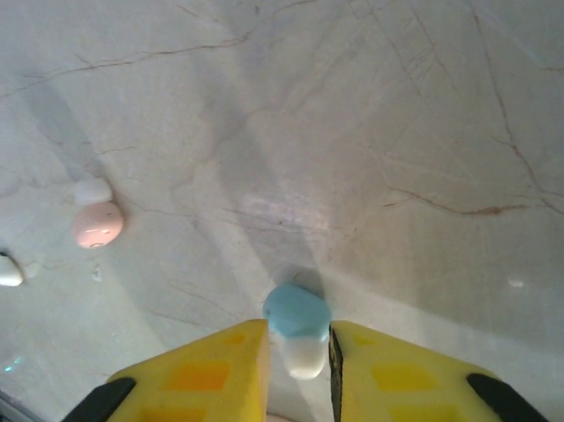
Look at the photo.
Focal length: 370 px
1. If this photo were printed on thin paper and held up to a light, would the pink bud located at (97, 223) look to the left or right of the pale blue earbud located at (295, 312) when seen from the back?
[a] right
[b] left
a
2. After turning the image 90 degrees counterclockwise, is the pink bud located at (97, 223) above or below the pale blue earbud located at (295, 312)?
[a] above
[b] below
b
